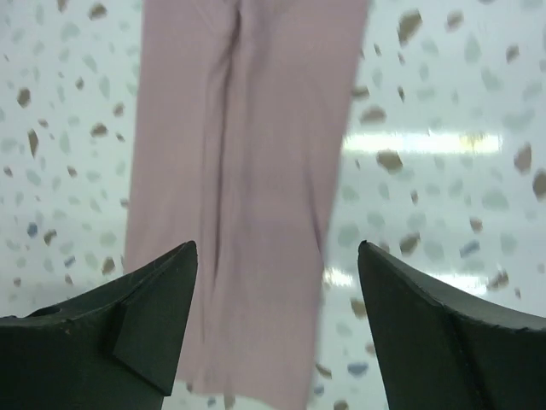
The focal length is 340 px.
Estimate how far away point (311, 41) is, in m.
0.271
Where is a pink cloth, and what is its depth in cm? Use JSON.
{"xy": [247, 80], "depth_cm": 28.5}
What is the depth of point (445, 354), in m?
0.070
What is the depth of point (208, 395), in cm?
33.1
